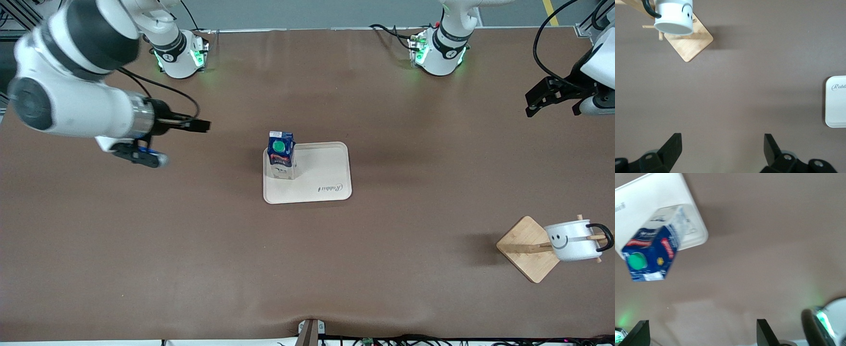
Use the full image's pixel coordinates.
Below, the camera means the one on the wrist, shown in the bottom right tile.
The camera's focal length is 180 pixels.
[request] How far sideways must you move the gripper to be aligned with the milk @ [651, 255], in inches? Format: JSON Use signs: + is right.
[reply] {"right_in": -4.1}
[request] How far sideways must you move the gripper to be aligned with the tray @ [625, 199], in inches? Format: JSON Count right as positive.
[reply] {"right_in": -8.7}
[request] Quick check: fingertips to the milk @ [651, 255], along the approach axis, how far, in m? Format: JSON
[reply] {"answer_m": 0.169}
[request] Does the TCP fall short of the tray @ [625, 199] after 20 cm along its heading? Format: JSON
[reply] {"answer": true}
